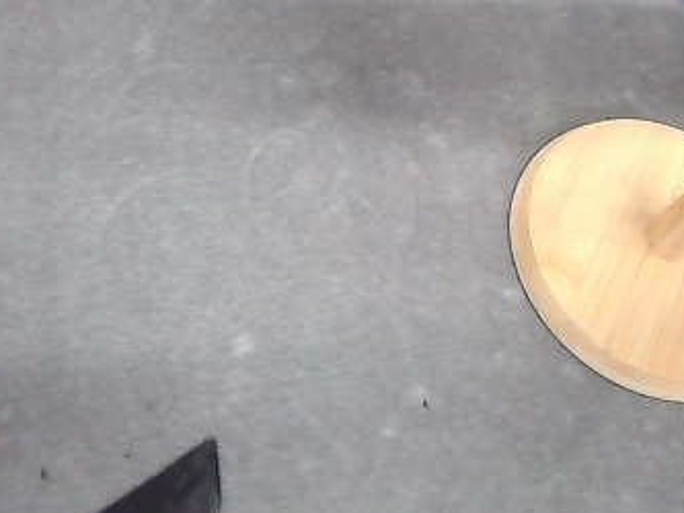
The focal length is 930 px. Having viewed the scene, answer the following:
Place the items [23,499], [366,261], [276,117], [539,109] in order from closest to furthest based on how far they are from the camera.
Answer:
[23,499], [366,261], [276,117], [539,109]

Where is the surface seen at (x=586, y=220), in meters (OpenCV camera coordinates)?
(0.119, -0.018, 0.445)

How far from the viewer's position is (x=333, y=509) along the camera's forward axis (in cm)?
37.1

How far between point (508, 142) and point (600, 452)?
165 mm

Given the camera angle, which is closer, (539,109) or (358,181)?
(358,181)

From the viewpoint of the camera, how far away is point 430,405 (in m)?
0.399

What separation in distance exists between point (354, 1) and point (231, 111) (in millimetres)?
102

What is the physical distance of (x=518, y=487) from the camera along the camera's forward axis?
0.389 metres

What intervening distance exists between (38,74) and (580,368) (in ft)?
0.912

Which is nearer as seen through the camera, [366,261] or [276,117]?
[366,261]

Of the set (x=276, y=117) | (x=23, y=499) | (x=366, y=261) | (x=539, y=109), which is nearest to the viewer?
(x=23, y=499)

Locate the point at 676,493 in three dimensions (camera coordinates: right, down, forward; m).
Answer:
(0.147, 0.105, 0.400)

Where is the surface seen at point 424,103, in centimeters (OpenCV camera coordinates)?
(4.2, -7.9, 47.5)

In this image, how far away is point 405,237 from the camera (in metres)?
0.436

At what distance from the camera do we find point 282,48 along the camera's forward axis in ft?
1.552

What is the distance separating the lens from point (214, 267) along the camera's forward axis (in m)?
0.410

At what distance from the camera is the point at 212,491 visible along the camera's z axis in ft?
0.396

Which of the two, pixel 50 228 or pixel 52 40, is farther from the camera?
pixel 52 40

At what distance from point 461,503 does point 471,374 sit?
0.188ft

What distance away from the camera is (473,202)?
1.485 ft

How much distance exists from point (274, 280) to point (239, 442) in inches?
2.88

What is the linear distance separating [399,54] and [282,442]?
21.6 cm

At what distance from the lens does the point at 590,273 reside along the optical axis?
0.430 meters
